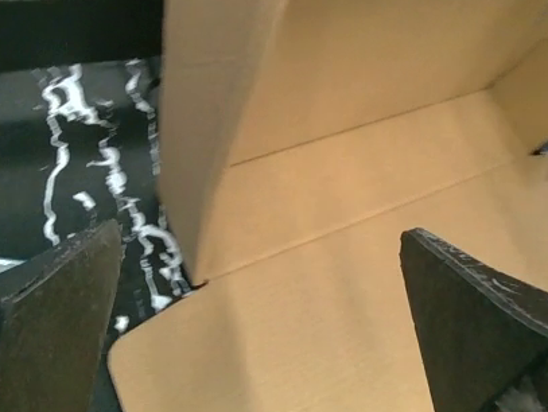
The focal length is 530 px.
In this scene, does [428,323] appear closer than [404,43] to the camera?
Yes

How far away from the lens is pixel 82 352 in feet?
0.374

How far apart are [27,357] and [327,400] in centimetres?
20.1

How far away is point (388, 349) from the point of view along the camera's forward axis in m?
0.283

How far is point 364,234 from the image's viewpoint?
309 millimetres

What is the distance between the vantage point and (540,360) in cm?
7.5

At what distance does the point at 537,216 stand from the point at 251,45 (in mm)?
286

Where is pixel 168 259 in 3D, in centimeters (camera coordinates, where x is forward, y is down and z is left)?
(27.4, 2.7, 5.4)

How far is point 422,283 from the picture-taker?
12.4 cm

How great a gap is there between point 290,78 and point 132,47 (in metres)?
0.091

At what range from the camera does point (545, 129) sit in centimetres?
35.9

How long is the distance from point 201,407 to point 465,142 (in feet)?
0.797

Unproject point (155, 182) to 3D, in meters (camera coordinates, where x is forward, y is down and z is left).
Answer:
(0.289, -0.013, 0.065)

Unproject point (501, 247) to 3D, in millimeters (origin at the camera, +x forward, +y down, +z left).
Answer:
(331, 25, -143)

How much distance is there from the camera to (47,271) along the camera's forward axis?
98 mm

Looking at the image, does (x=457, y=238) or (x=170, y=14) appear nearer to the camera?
(x=170, y=14)

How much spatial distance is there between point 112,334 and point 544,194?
0.957 ft

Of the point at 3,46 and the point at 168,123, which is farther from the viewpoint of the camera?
the point at 3,46

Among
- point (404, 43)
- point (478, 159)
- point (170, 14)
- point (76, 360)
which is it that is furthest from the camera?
point (478, 159)

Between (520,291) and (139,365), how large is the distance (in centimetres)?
19.5

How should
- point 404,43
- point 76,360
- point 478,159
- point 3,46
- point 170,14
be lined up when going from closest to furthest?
point 76,360 < point 170,14 < point 3,46 < point 404,43 < point 478,159

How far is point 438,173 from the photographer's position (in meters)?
0.343

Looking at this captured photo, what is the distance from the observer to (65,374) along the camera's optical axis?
4.16 inches
